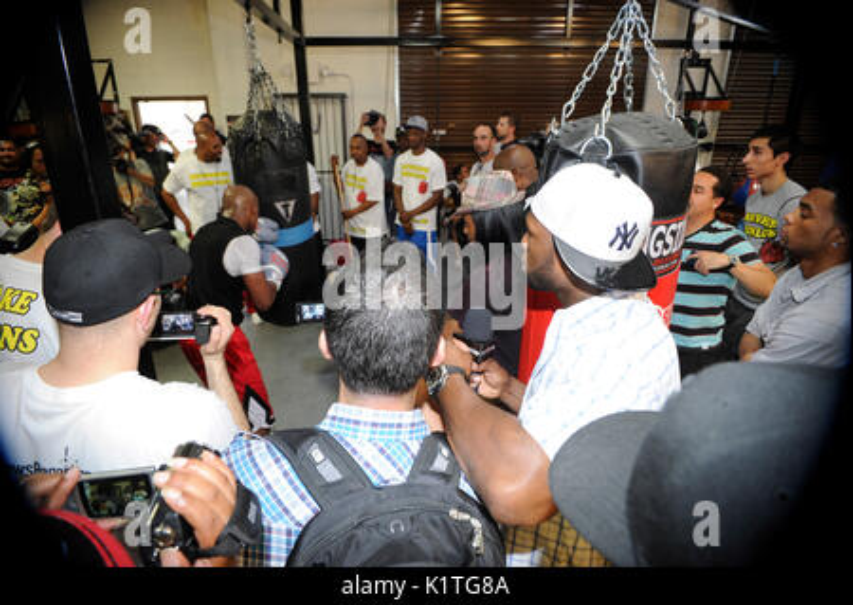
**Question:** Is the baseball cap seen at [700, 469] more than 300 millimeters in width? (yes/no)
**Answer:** no

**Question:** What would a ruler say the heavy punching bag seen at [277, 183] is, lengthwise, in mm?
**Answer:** That's around 1440 millimeters.

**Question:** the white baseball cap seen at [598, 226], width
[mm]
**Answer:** The white baseball cap seen at [598, 226]: about 182 millimeters.

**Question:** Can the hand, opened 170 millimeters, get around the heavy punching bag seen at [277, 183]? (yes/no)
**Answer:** no

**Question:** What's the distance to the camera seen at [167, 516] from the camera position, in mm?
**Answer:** The camera seen at [167, 516] sits about 594 millimeters away.

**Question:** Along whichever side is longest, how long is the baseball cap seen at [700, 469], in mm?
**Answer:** About 261 millimeters.

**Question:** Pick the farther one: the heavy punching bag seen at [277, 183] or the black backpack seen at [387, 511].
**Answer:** Probably the heavy punching bag.

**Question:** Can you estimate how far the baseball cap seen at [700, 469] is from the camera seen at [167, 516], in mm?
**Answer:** Estimated: 531 millimeters.

